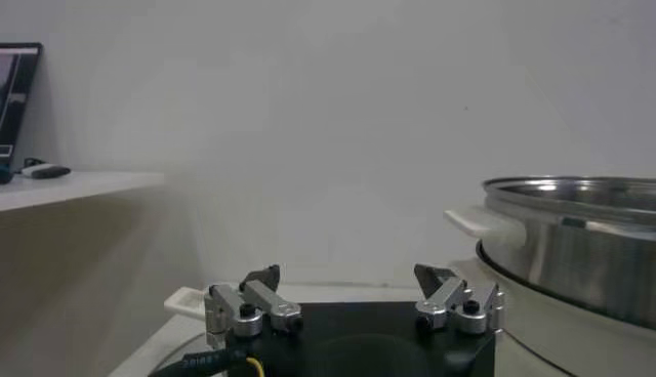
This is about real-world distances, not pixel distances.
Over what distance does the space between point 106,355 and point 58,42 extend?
0.640 meters

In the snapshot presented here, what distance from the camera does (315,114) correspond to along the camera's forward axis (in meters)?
0.602

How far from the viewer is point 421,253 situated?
625 mm

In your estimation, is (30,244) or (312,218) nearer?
(312,218)

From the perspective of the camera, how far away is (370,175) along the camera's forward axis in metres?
0.610

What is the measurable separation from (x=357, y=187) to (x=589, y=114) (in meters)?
0.414

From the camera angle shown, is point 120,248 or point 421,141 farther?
point 120,248

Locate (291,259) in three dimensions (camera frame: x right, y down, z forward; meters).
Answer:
(-0.076, 0.131, 0.648)

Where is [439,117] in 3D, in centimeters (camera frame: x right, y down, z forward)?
(18.8, -12.9, 58.5)

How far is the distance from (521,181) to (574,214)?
0.648 feet

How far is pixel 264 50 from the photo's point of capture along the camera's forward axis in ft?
1.948

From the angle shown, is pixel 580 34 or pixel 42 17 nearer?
pixel 580 34

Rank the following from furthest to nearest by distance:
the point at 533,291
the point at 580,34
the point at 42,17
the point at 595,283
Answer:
the point at 42,17 → the point at 580,34 → the point at 533,291 → the point at 595,283

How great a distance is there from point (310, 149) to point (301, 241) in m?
0.174

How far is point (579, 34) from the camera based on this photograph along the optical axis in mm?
549

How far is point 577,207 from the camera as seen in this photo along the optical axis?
22.7 cm

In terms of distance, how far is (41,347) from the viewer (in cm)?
72.7

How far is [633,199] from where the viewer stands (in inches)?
15.99

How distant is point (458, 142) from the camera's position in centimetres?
58.9

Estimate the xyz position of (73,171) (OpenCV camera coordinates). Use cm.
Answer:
(-50.6, -3.9, 65.3)

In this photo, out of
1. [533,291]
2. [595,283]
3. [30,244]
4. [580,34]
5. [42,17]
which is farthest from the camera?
[30,244]

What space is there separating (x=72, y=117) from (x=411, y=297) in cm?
71.8

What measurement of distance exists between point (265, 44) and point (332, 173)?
0.841ft
